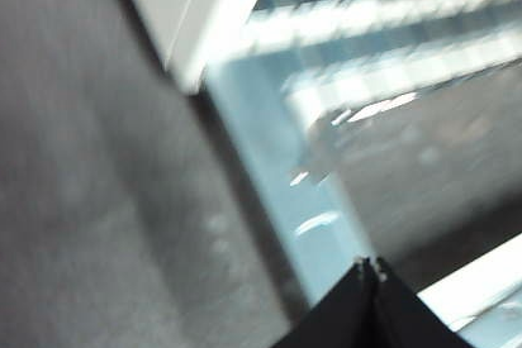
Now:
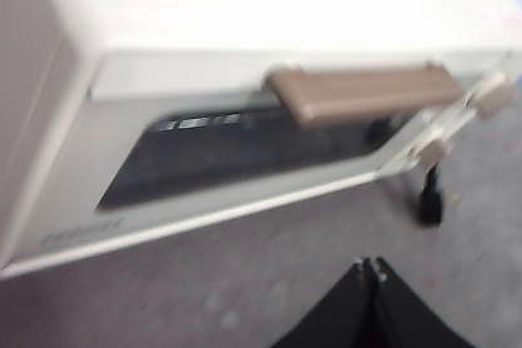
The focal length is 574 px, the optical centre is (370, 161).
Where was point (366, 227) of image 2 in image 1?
out of view
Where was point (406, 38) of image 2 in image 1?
out of view
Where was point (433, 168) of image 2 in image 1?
out of view
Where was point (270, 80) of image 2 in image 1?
out of view
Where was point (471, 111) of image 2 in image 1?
out of view
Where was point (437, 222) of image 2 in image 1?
out of view
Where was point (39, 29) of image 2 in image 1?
out of view
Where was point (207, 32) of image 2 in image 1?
out of view
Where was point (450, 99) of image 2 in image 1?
out of view
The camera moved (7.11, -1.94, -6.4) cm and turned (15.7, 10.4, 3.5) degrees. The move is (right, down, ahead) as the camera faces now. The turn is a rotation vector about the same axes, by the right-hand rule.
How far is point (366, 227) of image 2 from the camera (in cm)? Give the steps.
Same point in image 1: out of view, so can't triangulate
Depth ≈ 51.9 cm
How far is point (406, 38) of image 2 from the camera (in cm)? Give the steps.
Same point in image 1: out of view, so can't triangulate
Depth ≈ 30.9 cm
